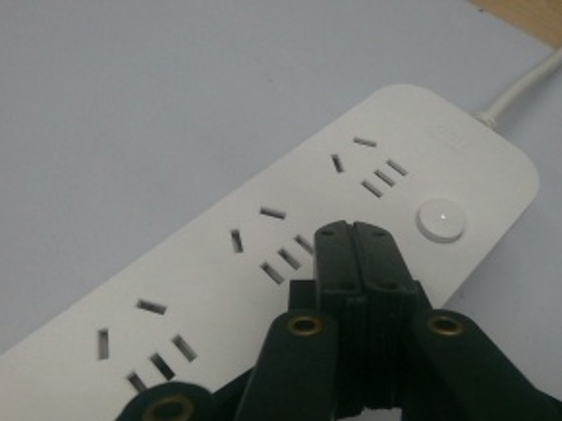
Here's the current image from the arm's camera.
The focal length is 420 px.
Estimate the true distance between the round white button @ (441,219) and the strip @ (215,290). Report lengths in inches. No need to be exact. 3 inches.
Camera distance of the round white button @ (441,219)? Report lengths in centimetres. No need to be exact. 13 centimetres.
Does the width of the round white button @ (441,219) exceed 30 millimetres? No.
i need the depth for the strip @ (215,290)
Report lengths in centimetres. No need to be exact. 11 centimetres.
